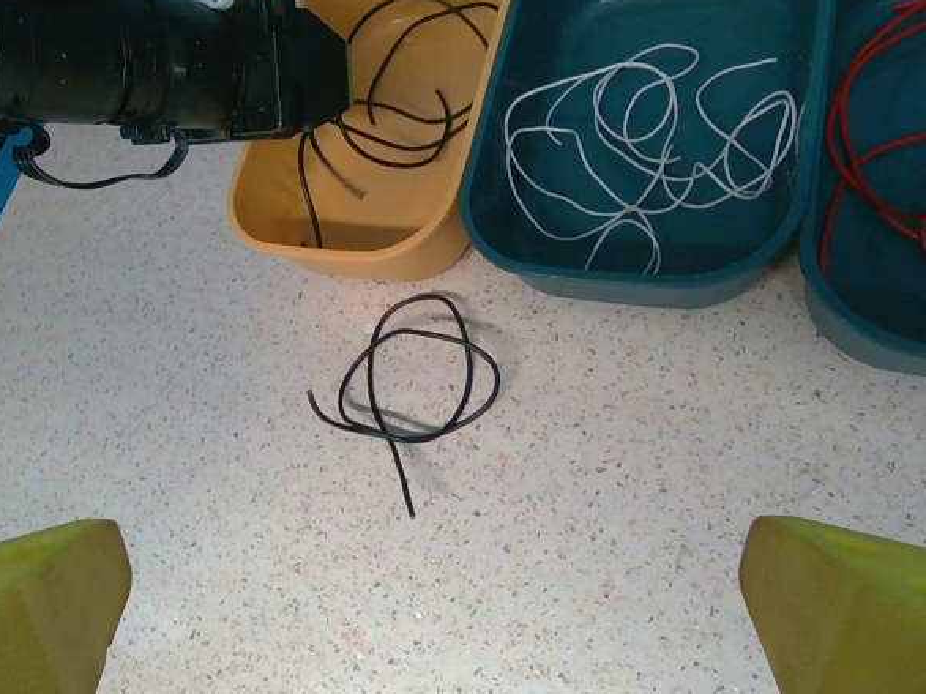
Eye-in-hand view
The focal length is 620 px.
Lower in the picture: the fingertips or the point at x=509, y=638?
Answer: the point at x=509, y=638
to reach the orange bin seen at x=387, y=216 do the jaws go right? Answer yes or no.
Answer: no
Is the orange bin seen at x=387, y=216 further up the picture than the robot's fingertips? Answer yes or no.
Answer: yes
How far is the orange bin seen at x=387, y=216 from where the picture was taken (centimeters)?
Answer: 42.8 cm
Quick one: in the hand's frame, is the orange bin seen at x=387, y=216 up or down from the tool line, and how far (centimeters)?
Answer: 5.2 cm down
